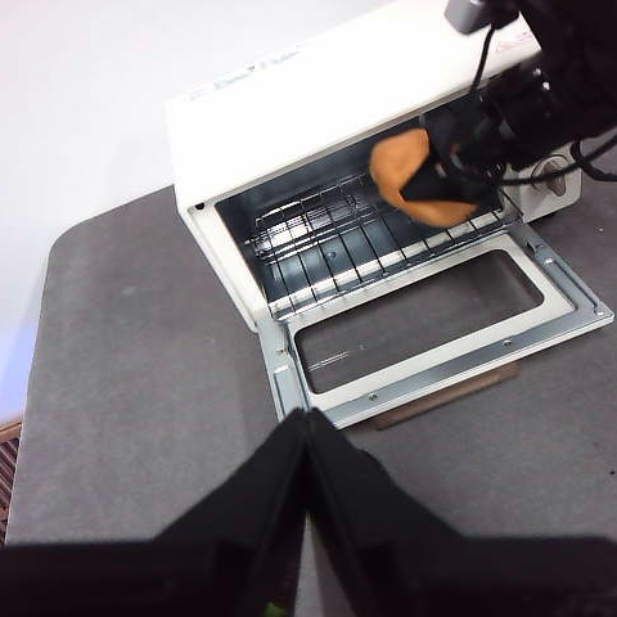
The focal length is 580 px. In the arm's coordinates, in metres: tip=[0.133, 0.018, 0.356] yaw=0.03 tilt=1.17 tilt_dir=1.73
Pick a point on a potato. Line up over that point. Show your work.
Potato: pixel (405, 166)
Going straight down, the gripper lands: below the picture
Offset right in the picture: about 0.036 m
Offset up in the picture: about 0.363 m
Picture right, in the arm's axes = (cos(yaw), sin(yaw)) = (cos(0.03), sin(0.03)) = (1.000, 0.030)
Picture up, in the arm's axes = (-sin(yaw), cos(yaw)) = (-0.030, 1.000)
Move = offset right * picture right + offset up * picture up = 0.036 * (1.000, 0.030) + 0.363 * (-0.030, 1.000) = (0.025, 0.364) m
Target = tip + move = (0.133, 0.018) + (0.025, 0.364) = (0.158, 0.382) m
Distance to move = sqrt(0.025^2 + 0.364^2) = 0.365 m
Lined up to begin with (within 0.02 m)? 0.365 >= 0.02, so no
